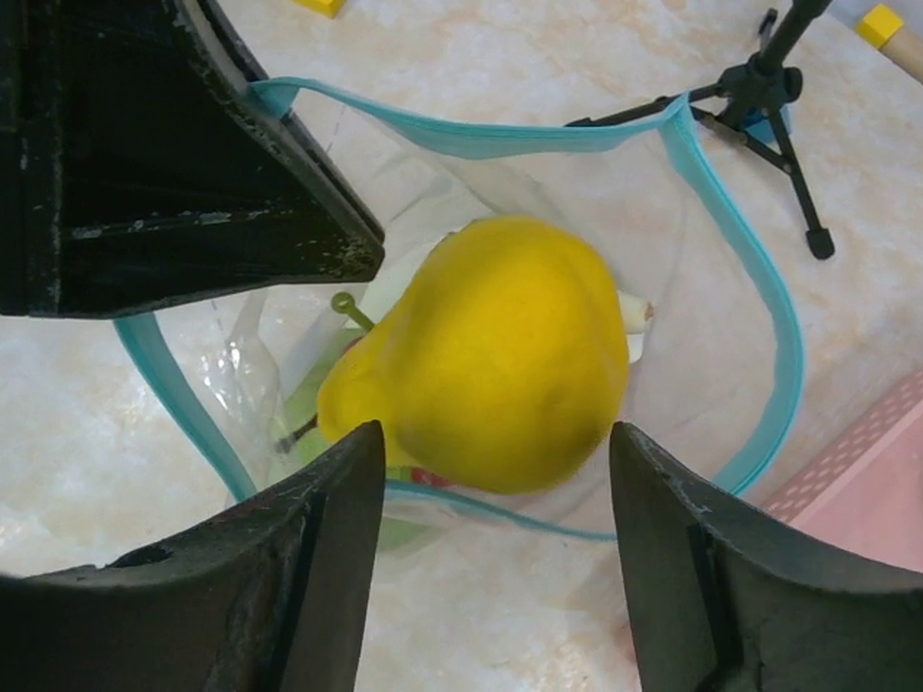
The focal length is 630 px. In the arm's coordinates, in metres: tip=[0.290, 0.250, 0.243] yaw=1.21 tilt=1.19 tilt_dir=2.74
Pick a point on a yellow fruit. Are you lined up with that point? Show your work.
Yellow fruit: pixel (486, 371)
Where the gripper would land if lowered straight down: (498, 436)
Gap right in the image ~ -0.004 m
Gap up in the image ~ 0.011 m
Image right, in the arm's axes = (cos(yaw), sin(yaw)) = (cos(1.21), sin(1.21)) = (0.353, 0.936)
Image up, in the arm's axes = (-sin(yaw), cos(yaw)) = (-0.936, 0.353)
Move = gap right * image right + gap up * image up = -0.004 * (0.353, 0.936) + 0.011 * (-0.936, 0.353) = (-0.012, 0.000) m
Target = tip + move = (0.290, 0.250) + (-0.012, 0.000) = (0.278, 0.250) m
Distance to move = sqrt((-0.012)**2 + 0.000**2) = 0.012 m
Lined up (within 0.02 m)? 0.012 < 0.02, so yes
